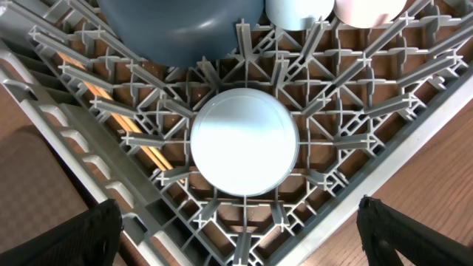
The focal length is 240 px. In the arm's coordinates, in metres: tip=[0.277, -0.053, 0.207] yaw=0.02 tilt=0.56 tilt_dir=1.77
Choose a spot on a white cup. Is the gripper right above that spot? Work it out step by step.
White cup: at (293, 14)
Spot straight below the gripper: (250, 185)
Error right in the picture ≈ 0.044 m
Error up in the picture ≈ 0.174 m
Picture right, in the arm's axes = (cos(yaw), sin(yaw)) = (cos(0.02), sin(0.02)) = (1.000, 0.020)
Picture up, in the arm's axes = (-sin(yaw), cos(yaw)) = (-0.020, 1.000)
Move = error right × picture right + error up × picture up = 0.044 × (1.000, 0.020) + 0.174 × (-0.020, 1.000) = (0.041, 0.175) m
Target = tip + move = (0.277, -0.053) + (0.041, 0.175) = (0.318, 0.122) m
Distance to move = √(0.041² + 0.175²) = 0.180 m
Lined up (within 0.02 m)? 0.180 ≥ 0.02, so no
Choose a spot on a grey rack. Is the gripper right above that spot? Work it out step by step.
Grey rack: at (48, 93)
Spot straight below the gripper: (250, 185)
Error right in the picture ≈ -0.245 m
Error up in the picture ≈ 0.102 m
Picture right, in the arm's axes = (cos(yaw), sin(yaw)) = (cos(0.02), sin(0.02)) = (1.000, 0.020)
Picture up, in the arm's axes = (-sin(yaw), cos(yaw)) = (-0.020, 1.000)
Move = error right × picture right + error up × picture up = -0.245 × (1.000, 0.020) + 0.102 × (-0.020, 1.000) = (-0.247, 0.097) m
Target = tip + move = (0.277, -0.053) + (-0.247, 0.097) = (0.030, 0.044) m
Distance to move = √((-0.247)² + 0.097²) = 0.265 m
Lined up (within 0.02 m)? 0.265 ≥ 0.02, so no
